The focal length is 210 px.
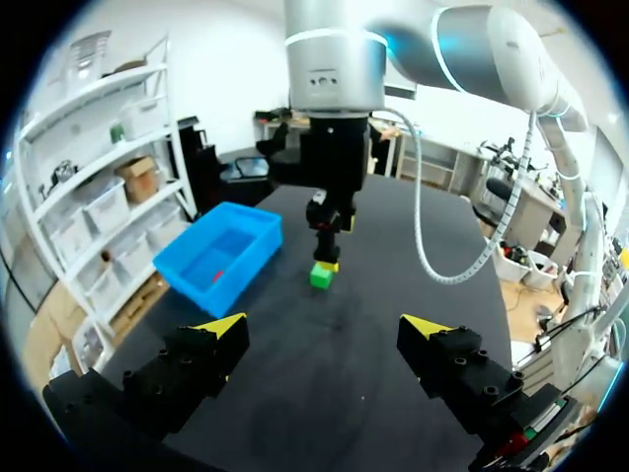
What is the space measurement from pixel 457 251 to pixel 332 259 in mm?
395

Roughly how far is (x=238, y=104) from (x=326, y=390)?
255.6cm

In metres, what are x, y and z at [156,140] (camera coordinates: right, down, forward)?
(-1.304, -0.786, 1.211)

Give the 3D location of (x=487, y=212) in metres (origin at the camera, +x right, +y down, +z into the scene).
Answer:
(1.302, -0.186, 1.172)

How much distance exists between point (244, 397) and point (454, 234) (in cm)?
61.8

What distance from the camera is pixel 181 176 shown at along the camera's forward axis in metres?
1.206

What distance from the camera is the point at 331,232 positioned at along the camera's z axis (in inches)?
9.10

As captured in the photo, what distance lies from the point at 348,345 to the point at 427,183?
3100 mm

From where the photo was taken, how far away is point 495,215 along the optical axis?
3.751ft

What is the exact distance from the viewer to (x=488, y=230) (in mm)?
1672

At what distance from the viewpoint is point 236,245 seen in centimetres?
44.5

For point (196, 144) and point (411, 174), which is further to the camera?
point (411, 174)

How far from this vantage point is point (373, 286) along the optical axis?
36.1 centimetres

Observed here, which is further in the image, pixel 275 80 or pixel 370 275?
pixel 275 80

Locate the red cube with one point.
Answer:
(218, 275)

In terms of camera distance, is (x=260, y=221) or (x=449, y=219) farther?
(x=449, y=219)

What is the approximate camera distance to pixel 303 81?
0.142 metres

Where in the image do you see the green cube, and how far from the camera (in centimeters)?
[321, 276], 34.5 centimeters

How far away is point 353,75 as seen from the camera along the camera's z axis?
0.130 metres
